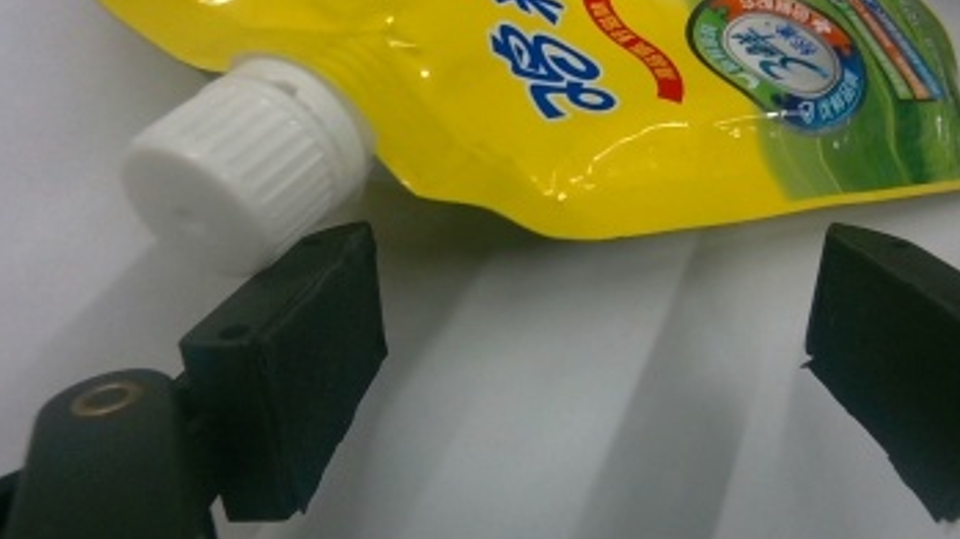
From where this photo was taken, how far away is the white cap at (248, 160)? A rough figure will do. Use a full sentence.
The estimated depth of the white cap at (248, 160) from the camera is 8 centimetres.

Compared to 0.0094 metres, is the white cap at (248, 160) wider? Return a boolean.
True

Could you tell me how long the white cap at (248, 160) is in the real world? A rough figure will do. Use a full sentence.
At full length, the white cap at (248, 160) measures close to 3 centimetres.

